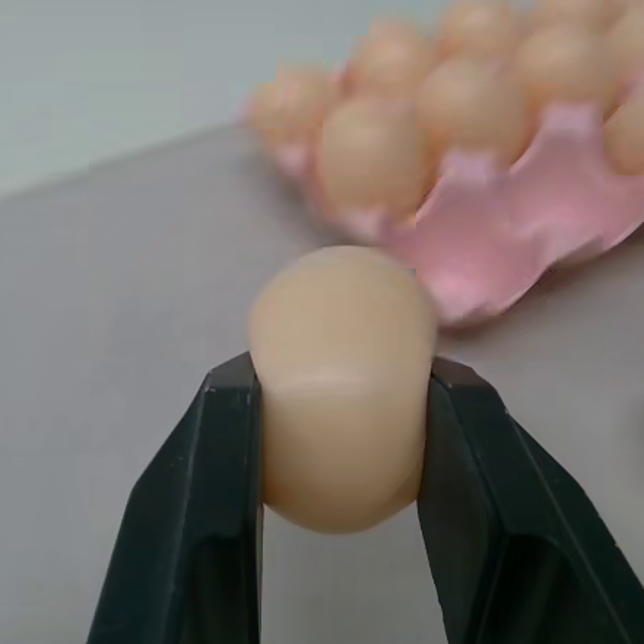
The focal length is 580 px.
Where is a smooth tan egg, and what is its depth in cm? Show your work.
Position in the image: (342, 324)
Edges: (262, 389), (427, 389)
Size in the image = 427 − 262 = 165 px
True size ≈ 2.4 cm
Distance from the camera = focal length × true size / size in the image = 580 × 2.4 / 165 = 8.4 cm
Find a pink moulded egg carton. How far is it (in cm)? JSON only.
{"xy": [491, 228], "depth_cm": 19.0}
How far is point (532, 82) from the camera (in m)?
0.212
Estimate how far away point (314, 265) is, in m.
0.099
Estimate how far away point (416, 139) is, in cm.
19.7
